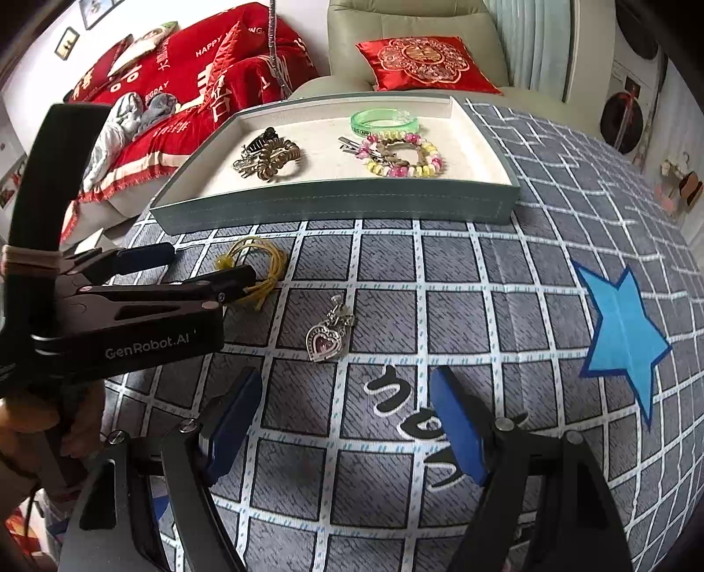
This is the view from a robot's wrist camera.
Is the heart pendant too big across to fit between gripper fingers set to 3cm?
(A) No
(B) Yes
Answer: A
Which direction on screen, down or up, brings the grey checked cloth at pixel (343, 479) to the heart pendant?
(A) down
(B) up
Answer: B
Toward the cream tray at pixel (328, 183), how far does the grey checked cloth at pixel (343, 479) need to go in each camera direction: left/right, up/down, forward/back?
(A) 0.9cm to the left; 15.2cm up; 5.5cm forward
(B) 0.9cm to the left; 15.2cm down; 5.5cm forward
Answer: A
